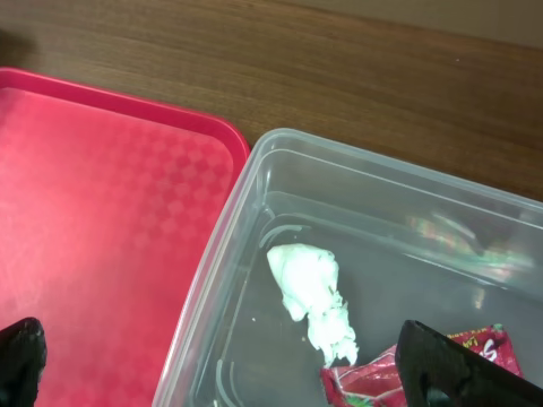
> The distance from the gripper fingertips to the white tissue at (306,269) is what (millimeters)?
169
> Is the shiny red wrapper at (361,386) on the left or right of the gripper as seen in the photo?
right
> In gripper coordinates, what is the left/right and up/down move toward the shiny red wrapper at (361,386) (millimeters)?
93 right / 141 down
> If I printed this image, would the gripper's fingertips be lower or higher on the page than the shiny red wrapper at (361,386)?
higher
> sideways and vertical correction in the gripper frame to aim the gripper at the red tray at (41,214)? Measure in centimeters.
15.5 left / 6.8 down
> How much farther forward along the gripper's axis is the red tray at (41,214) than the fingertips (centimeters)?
20.8
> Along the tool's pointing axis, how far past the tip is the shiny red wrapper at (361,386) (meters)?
0.099
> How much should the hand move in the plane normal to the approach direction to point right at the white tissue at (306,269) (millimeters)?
58 right / 76 down
